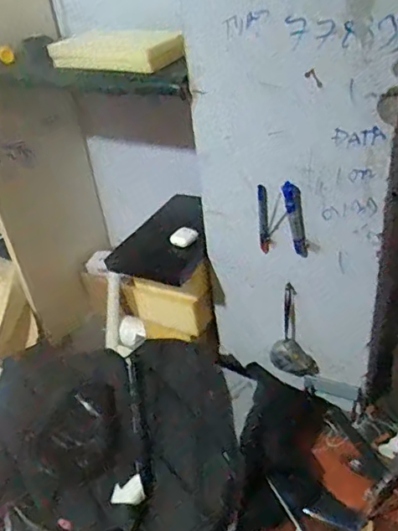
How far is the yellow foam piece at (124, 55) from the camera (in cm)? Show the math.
Edges: (47, 51), (184, 51)
Physical size across the line of sight: about 22.8 cm
Size in pixels = 184 - 47 = 137 px
Focal length: about 520 px
Depth = focal length * physical size / size in pixels = 520 * 22.8 / 137 = 86.5 cm
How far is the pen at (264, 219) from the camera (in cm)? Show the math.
Edges: (260, 184), (265, 254)
Physical size across the line of sight: about 12.0 cm
Size in pixels = sqrt((265 - 260)^2 + (254 - 184)^2) = 70 px
Depth = focal length * physical size / size in pixels = 520 * 12.0 / 70 = 89.1 cm
